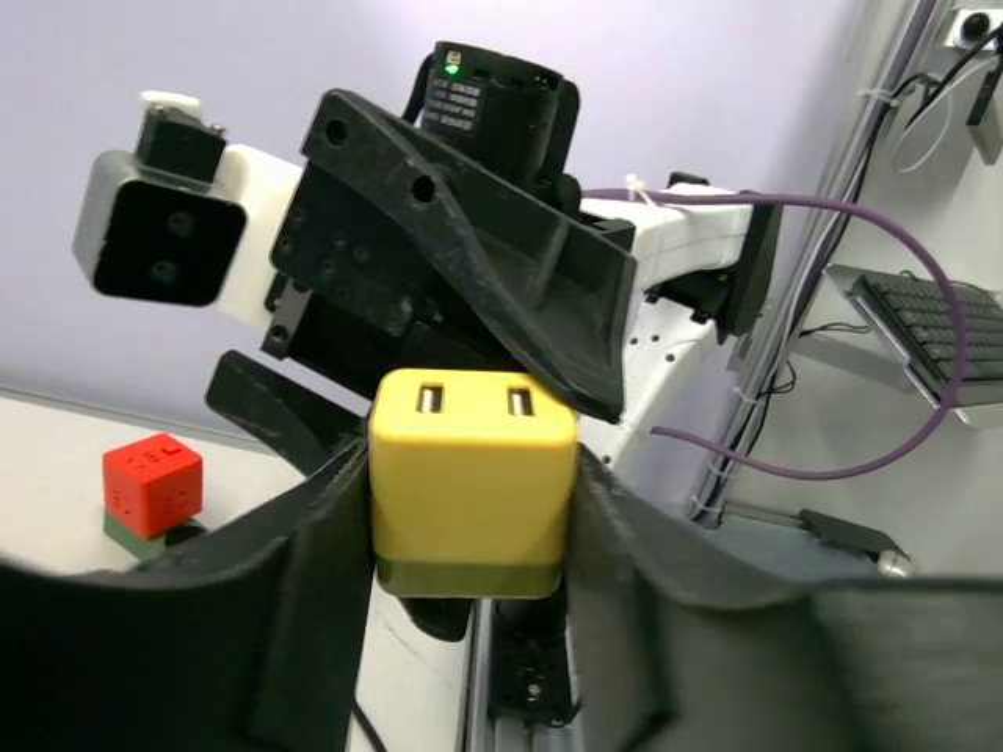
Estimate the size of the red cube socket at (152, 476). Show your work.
True size ≈ 8.6 cm
Endpoints: (150, 438), (157, 535)
Size in the image = sqrt((157 - 150)^2 + (535 - 438)^2) = 97 px
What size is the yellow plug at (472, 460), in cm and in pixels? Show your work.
True size ≈ 4.6 cm
Endpoints: (469, 596), (474, 372)
Size in the image = sqrt((474 - 469)^2 + (596 - 372)^2) = 224 px
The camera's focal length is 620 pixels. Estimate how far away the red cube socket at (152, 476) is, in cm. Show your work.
Depth = focal length * true size / size in the image = 620 * 8.6 / 97 = 55.0 cm
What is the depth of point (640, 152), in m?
0.686
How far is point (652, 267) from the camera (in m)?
0.391
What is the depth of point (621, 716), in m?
0.080
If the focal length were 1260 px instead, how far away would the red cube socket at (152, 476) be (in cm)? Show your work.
Depth = focal length * true size / size in the image = 1260 * 8.6 / 97 = 111.7 cm
